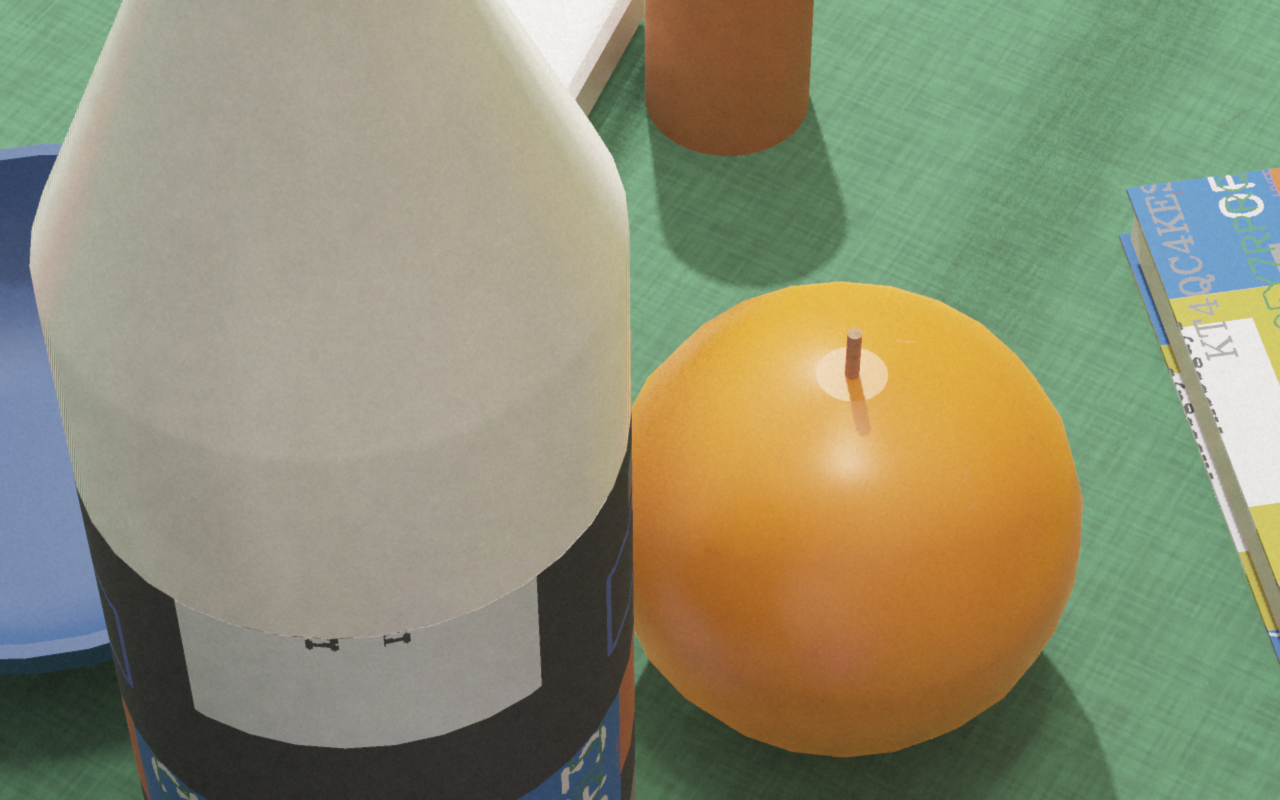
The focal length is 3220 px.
what is distance of point 450,720 to the camera
Answer:
~43.1 cm
Estimate depth: point 988,314.
Answer:
~65.0 cm
the depth at point 107,693?
Answer:
~59.0 cm
I'd like the distance from the camera to point 780,708.
Answer:
~54.2 cm
the depth at point 744,589?
Answer:
~53.1 cm
Estimate how far from the lens point 1005,548 is.
Answer:
~53.4 cm
Depth of point 1084,478 from the viewer?
Answer:
~62.2 cm
